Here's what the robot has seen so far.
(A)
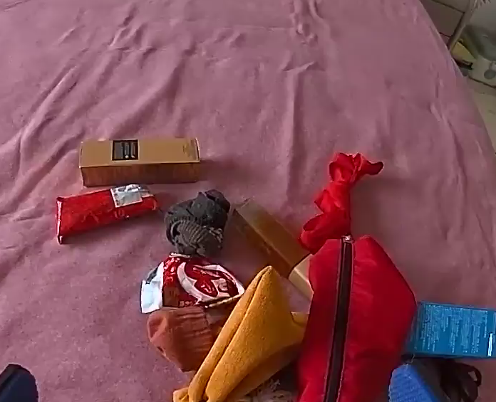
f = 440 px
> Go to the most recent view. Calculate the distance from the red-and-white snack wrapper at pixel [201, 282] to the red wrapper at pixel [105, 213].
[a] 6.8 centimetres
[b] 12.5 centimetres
[b]
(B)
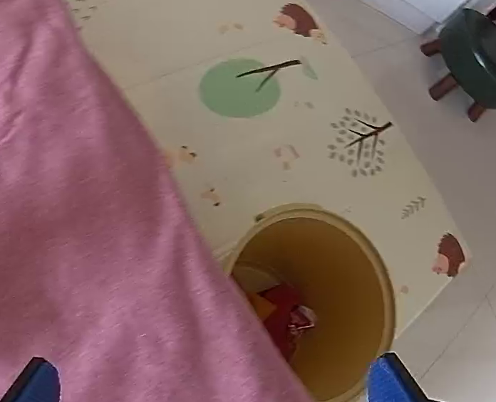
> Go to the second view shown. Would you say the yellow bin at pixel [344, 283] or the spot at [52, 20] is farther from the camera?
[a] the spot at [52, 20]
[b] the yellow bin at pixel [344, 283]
[b]
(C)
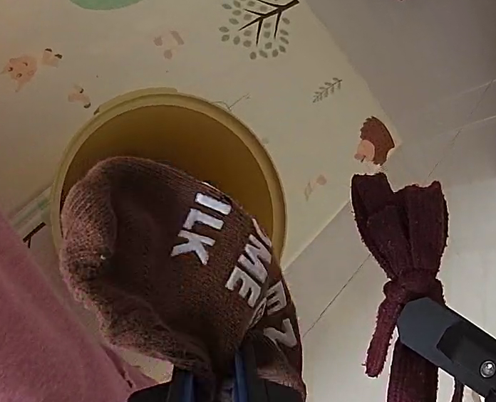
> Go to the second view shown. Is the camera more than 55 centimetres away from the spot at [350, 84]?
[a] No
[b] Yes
[b]
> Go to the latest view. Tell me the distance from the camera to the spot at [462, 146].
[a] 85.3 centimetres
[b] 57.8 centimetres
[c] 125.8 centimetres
[c]
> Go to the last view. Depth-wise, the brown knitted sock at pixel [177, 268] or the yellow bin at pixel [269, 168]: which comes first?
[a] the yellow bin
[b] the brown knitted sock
[b]
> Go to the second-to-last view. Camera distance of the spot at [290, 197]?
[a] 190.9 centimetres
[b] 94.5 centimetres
[b]
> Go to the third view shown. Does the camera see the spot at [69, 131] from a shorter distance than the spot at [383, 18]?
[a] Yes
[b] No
[a]
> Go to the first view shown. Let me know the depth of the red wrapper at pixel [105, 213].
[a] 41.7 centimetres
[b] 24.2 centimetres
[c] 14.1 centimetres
[a]
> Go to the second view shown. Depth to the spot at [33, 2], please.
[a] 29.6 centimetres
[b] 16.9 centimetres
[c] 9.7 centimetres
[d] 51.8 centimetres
[a]
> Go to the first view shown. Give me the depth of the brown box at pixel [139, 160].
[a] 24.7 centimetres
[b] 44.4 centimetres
[b]
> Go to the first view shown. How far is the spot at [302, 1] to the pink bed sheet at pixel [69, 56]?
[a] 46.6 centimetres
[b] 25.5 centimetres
[a]
